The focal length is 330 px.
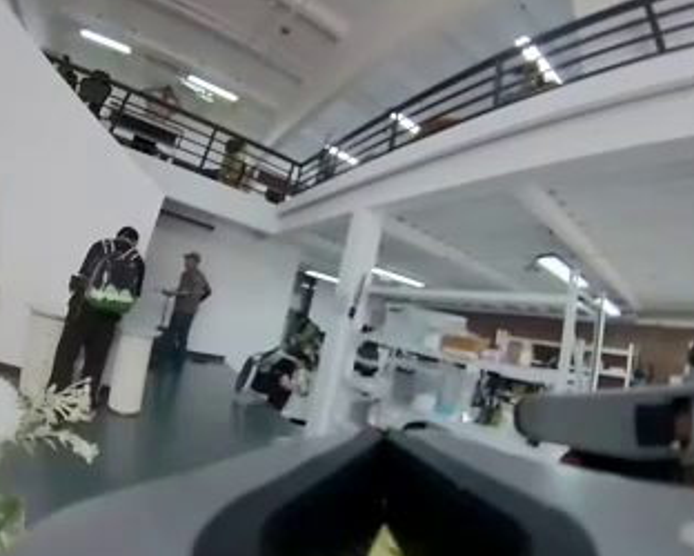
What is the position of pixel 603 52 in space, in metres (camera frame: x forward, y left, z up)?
(1.677, -1.783, 1.597)

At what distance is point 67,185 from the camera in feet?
8.232

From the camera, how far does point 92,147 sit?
261.0 centimetres

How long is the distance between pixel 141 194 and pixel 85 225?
0.591 meters

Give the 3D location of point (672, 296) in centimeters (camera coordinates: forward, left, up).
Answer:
(426.7, -557.2, -38.2)

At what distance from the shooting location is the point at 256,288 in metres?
5.924

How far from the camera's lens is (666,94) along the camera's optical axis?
111.3 centimetres

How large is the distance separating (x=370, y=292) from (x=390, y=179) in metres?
1.071

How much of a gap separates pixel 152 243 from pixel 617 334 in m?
8.493

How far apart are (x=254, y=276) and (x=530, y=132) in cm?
501.2

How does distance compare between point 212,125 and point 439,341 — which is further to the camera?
point 212,125

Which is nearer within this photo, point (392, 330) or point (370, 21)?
point (392, 330)

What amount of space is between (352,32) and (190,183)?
374.3 centimetres

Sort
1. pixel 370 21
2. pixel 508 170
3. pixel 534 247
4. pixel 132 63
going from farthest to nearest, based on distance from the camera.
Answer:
pixel 132 63 → pixel 370 21 → pixel 534 247 → pixel 508 170

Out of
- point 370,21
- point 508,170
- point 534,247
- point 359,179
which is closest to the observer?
point 508,170

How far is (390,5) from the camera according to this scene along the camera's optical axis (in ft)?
13.783

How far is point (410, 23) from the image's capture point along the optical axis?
12.319 ft

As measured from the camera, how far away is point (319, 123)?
6.566 meters

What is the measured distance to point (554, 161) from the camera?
1672mm

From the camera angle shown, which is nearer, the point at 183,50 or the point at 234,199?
the point at 234,199

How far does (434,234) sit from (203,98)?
584.0cm

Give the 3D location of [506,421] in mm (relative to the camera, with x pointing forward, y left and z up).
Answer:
(1984, -1039, -966)

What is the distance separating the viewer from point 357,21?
4915 mm
